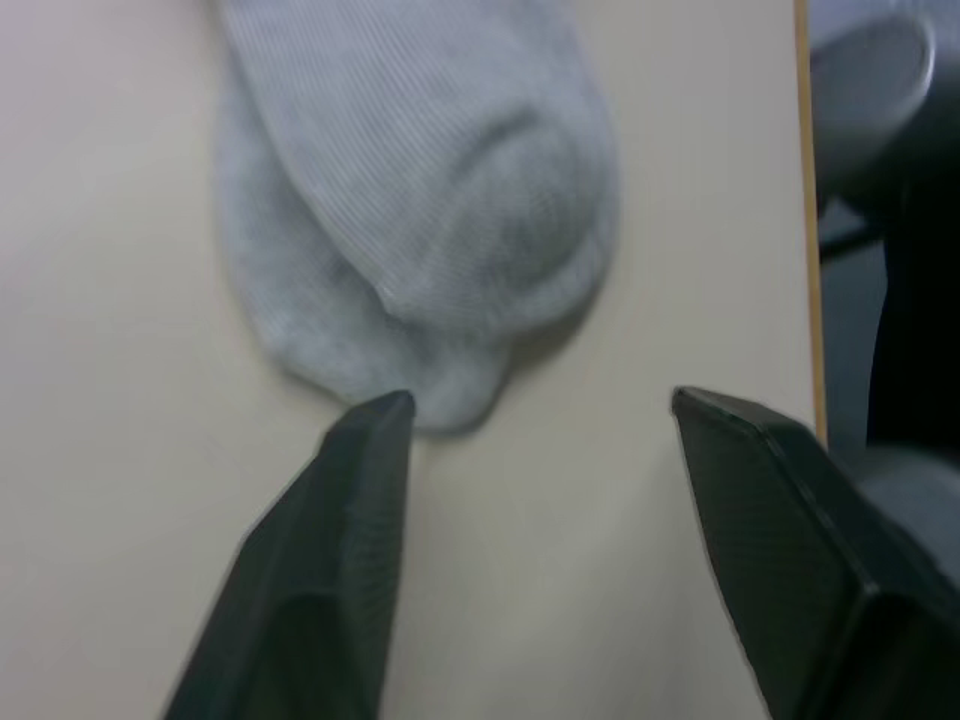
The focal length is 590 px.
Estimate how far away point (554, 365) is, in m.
0.124
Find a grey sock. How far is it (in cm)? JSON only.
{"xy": [417, 168], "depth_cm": 10.0}
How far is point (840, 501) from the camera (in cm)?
6.1
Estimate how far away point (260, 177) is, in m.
0.122
